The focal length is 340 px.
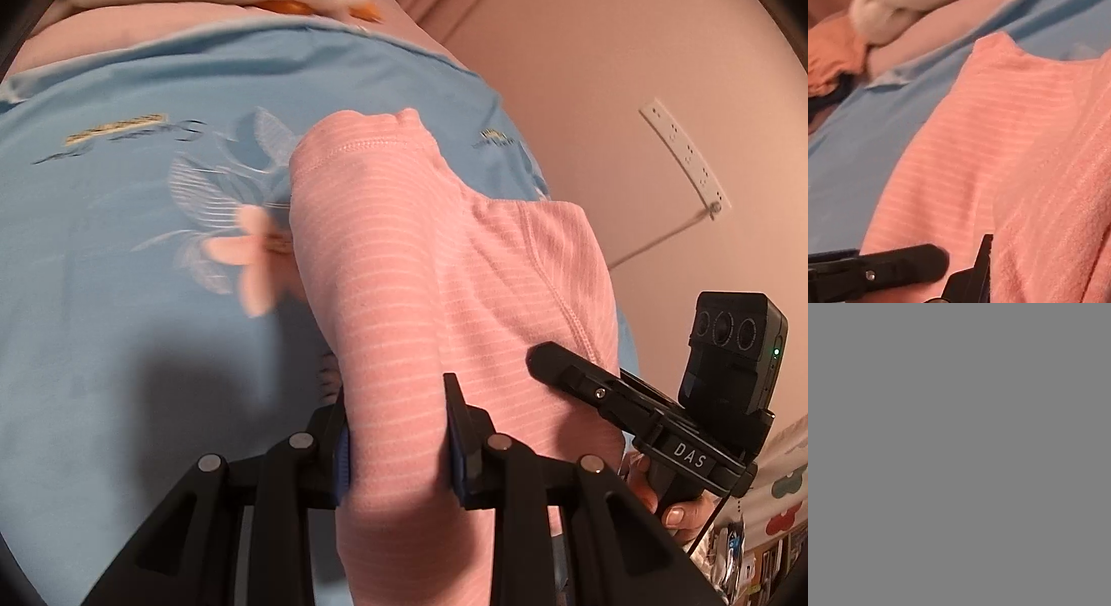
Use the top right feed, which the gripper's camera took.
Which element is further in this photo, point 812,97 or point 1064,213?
point 812,97

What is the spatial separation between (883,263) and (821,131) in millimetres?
687

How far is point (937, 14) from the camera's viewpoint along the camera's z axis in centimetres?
59.6

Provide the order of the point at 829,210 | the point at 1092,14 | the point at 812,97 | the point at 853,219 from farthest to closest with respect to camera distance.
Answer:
the point at 812,97 → the point at 829,210 → the point at 853,219 → the point at 1092,14

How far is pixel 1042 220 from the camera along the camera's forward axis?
3.50 inches

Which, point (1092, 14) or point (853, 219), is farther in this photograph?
point (853, 219)

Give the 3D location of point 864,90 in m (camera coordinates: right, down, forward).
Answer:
(-0.213, -0.132, 0.719)

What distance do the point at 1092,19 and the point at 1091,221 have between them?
0.393 m

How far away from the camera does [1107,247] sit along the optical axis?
0.076m

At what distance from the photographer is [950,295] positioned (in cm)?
9.0

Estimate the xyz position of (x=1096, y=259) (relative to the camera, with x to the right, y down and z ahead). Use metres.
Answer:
(0.033, 0.027, 0.076)

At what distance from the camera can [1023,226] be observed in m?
0.095

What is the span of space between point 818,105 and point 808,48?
0.146m

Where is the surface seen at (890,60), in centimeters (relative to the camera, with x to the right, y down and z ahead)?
(-14.6, -18.4, 66.9)

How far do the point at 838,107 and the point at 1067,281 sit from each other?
78.0cm

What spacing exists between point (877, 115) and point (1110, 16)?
0.432 metres

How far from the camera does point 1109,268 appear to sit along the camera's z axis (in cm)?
7.3

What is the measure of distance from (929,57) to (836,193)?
0.283m

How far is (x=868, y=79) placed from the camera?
0.728 meters

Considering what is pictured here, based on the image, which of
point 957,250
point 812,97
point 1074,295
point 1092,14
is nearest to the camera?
point 1074,295

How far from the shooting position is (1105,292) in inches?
2.80

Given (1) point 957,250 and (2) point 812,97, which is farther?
(2) point 812,97

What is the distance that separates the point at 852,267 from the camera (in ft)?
0.470
